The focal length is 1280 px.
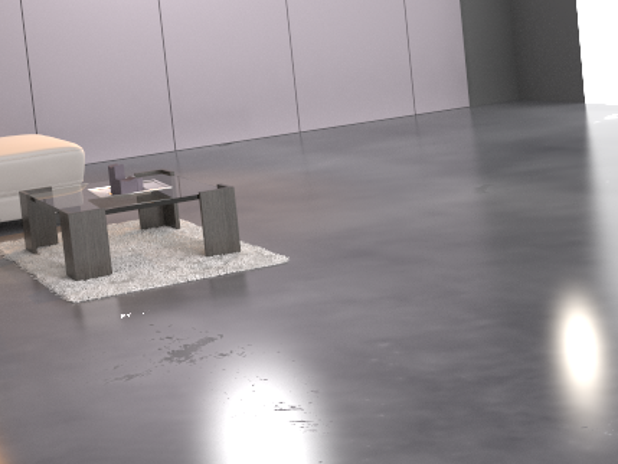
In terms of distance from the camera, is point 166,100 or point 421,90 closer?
point 166,100

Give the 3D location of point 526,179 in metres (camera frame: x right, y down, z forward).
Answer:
(1.08, -0.27, 6.43)

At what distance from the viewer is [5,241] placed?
6.14 meters

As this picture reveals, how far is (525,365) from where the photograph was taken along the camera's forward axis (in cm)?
345

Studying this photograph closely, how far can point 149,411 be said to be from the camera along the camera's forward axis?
3.36m

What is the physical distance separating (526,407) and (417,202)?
3.00 metres

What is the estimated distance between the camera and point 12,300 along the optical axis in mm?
4821

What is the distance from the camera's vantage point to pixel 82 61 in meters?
8.85

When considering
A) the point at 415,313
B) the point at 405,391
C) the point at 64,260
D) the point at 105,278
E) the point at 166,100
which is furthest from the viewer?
the point at 166,100

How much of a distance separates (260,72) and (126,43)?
1.06 meters

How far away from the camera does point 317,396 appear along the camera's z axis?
11.0 ft

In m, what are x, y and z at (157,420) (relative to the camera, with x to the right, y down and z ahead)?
(-0.39, 0.47, 3.28)

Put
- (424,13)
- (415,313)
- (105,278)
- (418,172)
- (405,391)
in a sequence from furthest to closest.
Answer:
(424,13) > (418,172) > (105,278) > (415,313) > (405,391)

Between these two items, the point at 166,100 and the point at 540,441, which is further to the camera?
the point at 166,100

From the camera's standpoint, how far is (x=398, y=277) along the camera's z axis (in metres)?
4.59

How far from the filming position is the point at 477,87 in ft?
33.7

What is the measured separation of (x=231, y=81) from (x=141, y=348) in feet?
18.2

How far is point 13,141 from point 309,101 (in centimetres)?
331

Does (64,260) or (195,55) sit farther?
(195,55)

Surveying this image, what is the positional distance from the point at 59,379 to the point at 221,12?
588 centimetres

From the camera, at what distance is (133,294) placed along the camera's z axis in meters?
4.72

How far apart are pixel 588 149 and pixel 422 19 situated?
3019mm

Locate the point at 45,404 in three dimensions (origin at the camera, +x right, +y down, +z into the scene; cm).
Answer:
(-72, 47, 350)
